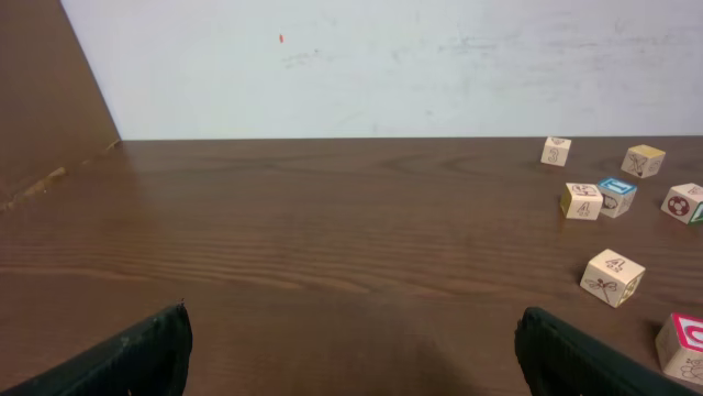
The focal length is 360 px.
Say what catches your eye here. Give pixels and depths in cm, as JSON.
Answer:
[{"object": "cream block", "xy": [612, 276], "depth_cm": 28.1}, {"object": "white wall", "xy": [383, 66], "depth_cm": 55.0}]

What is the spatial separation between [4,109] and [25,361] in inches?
15.48

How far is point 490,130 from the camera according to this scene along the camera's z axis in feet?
1.910

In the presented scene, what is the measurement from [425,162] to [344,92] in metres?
0.177

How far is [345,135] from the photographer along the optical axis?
619 millimetres

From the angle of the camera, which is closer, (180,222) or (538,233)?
(538,233)

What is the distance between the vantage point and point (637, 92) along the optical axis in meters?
0.524

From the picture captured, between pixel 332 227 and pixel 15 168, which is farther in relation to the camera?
pixel 15 168

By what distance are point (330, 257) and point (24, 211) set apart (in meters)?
0.444

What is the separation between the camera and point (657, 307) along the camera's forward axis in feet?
0.943

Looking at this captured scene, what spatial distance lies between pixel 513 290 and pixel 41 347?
0.403 meters

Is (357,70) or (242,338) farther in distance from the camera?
(357,70)

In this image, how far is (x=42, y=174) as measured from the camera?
540mm

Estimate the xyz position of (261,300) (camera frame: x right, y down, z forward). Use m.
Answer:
(-0.083, 0.092, 0.321)

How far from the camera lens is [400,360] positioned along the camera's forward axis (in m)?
0.263

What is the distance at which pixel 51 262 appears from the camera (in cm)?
38.6

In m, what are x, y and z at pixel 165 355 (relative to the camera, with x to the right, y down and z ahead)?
(-0.045, 0.037, 0.084)

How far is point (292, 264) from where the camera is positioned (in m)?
0.359
